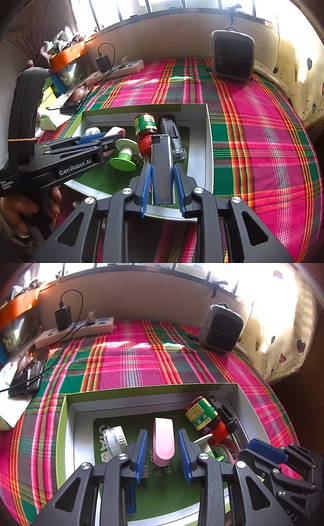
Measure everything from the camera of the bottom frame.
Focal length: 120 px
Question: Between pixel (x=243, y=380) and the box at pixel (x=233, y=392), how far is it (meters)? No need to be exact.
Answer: I'd say 0.12 meters.

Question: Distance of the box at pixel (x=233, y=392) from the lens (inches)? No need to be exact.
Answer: 7 inches.

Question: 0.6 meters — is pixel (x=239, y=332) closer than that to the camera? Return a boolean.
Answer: True

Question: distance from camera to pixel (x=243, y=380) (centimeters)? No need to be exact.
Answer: 26 centimeters or so.

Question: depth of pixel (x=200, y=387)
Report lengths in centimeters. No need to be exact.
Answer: 15 centimeters, roughly.

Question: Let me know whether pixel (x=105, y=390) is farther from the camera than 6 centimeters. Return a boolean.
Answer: True

